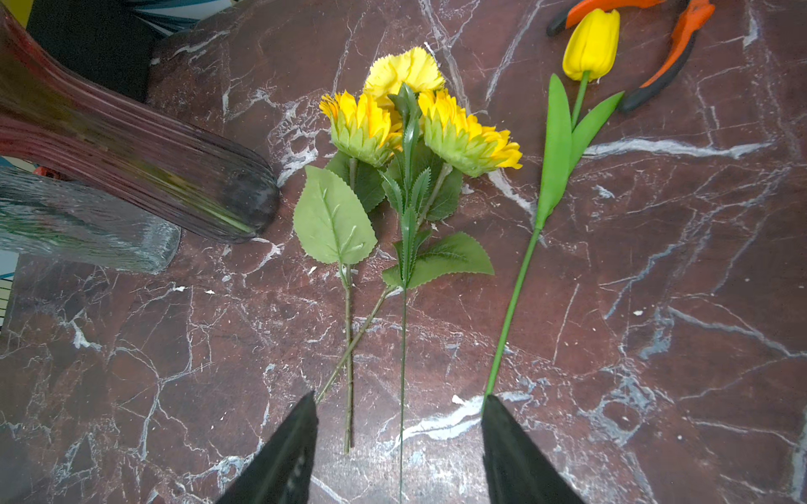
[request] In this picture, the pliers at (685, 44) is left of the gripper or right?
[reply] right
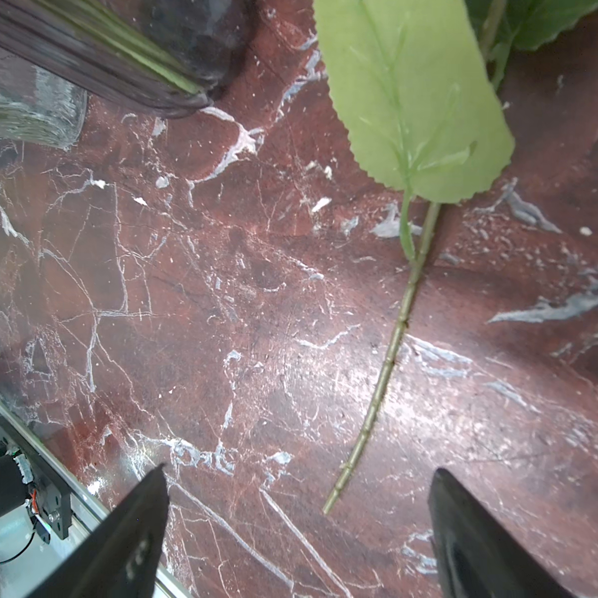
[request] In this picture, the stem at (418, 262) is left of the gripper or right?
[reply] right
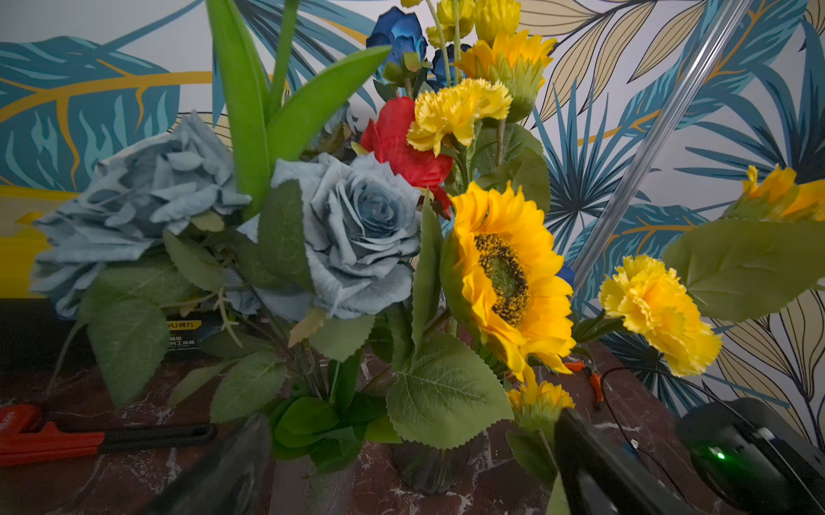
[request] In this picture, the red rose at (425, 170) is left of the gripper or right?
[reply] right
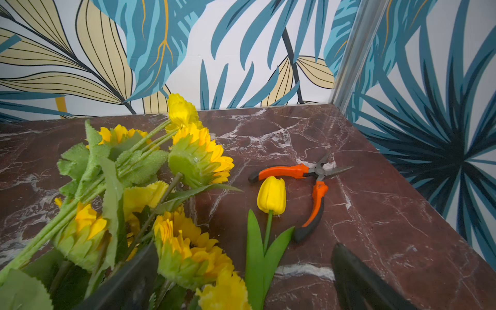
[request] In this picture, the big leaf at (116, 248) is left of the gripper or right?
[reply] left
